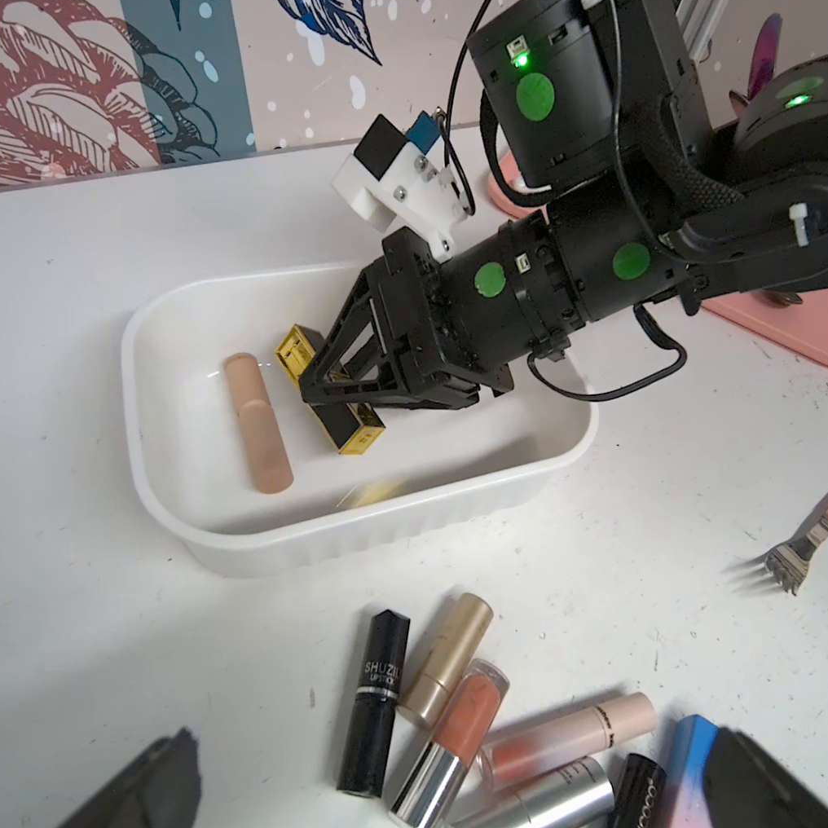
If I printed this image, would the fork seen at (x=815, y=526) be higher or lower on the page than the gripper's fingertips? higher
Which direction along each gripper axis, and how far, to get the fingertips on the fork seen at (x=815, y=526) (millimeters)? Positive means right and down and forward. 252, 131, 254
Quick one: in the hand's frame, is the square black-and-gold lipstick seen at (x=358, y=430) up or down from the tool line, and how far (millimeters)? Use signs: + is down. 42
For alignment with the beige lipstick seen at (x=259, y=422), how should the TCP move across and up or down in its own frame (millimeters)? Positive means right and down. -113, 46
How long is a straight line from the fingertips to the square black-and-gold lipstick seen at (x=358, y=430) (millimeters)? 222
